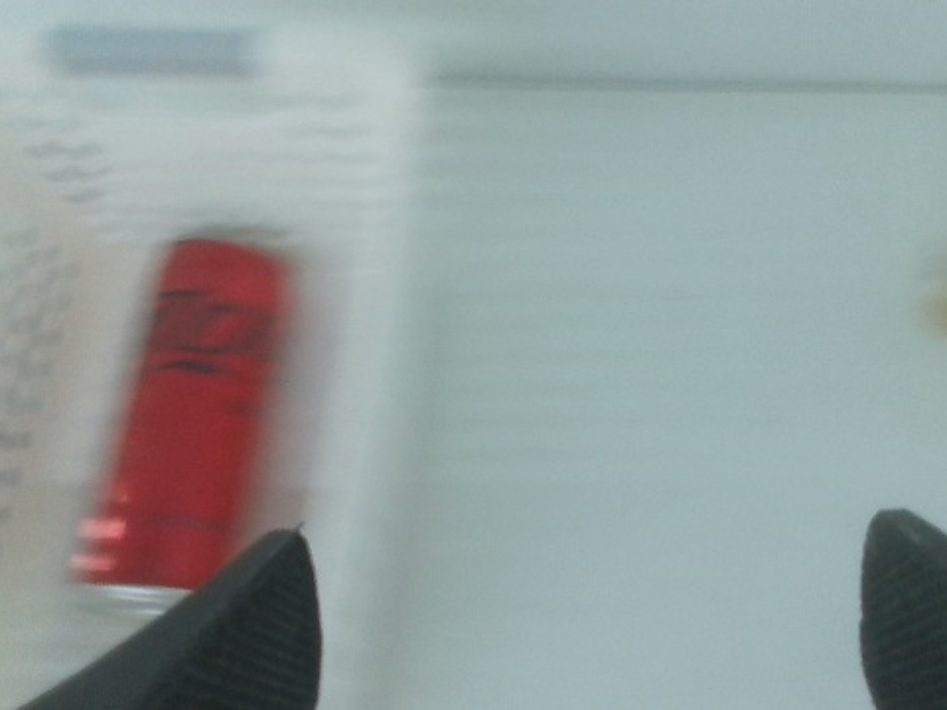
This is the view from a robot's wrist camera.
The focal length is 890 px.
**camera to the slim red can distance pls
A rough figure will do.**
13in

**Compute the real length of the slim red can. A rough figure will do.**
6in

